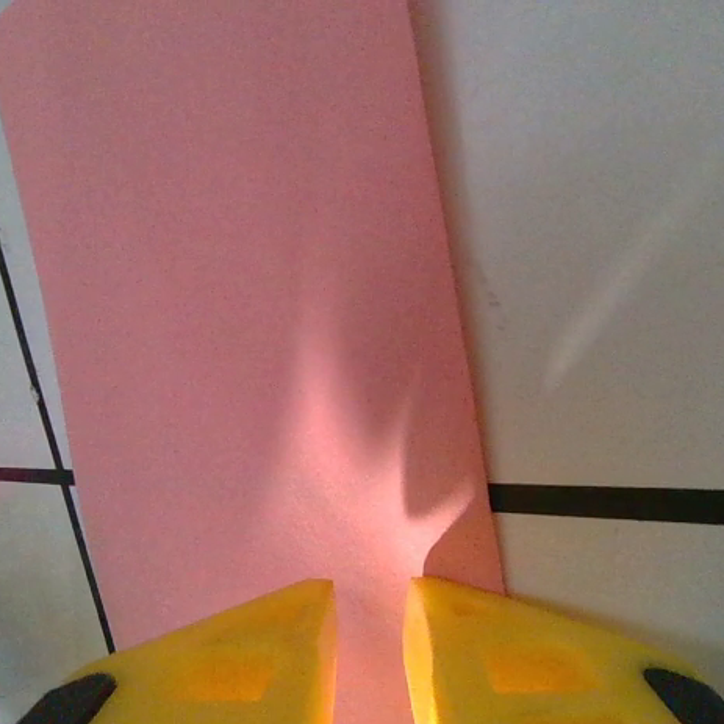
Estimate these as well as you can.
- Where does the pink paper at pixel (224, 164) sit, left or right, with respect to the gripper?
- Left
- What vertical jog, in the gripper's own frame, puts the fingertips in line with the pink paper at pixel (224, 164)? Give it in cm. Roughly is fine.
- 6 cm up
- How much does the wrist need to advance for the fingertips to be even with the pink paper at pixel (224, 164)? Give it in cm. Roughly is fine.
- Around 3 cm
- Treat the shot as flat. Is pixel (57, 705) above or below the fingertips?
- Below
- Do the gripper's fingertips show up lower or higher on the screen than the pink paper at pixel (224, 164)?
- Lower
